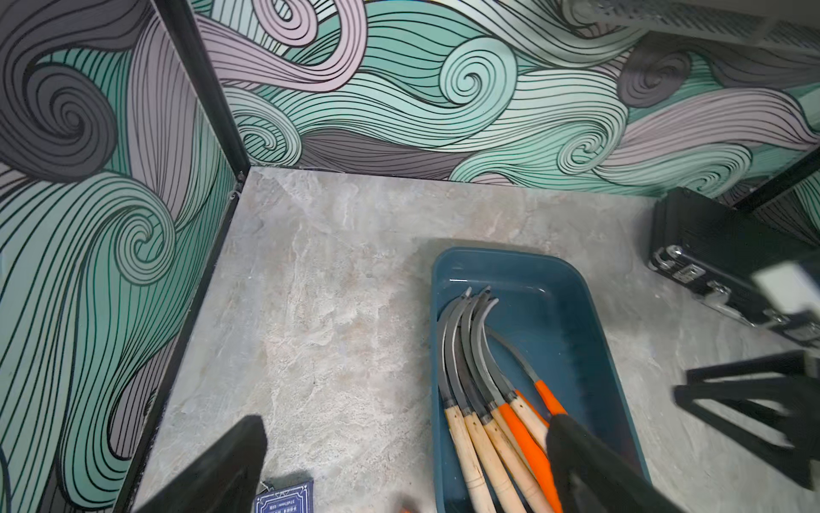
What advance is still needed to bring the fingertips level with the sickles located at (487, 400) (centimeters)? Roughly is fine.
21 centimeters ahead.

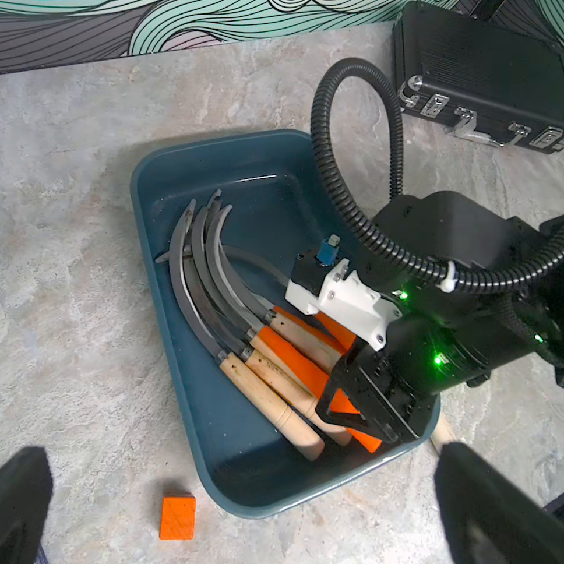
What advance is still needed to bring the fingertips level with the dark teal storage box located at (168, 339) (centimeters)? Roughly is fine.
22 centimeters ahead.

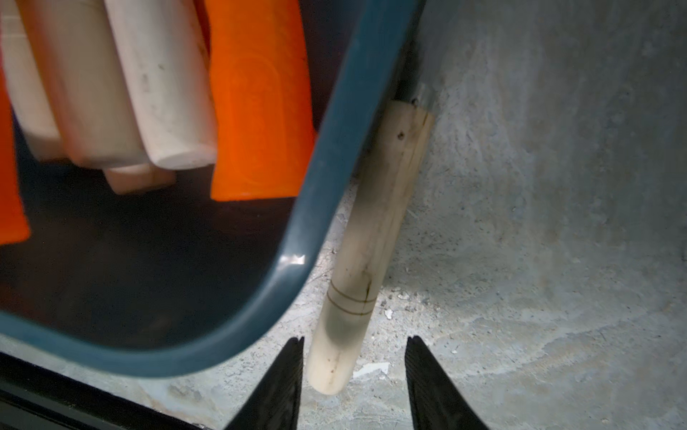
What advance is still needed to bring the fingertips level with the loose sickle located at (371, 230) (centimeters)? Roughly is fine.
2 centimeters ahead.

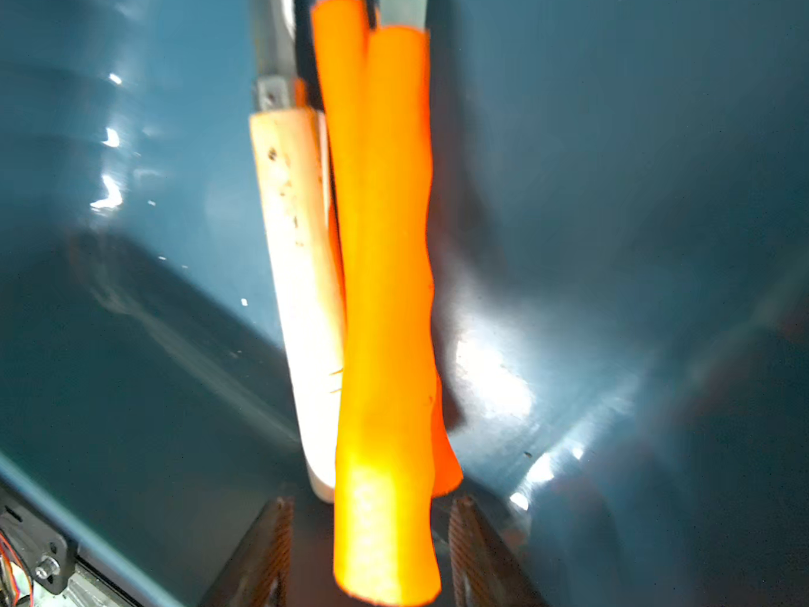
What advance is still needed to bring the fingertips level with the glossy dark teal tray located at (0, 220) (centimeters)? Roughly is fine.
8 centimeters ahead.

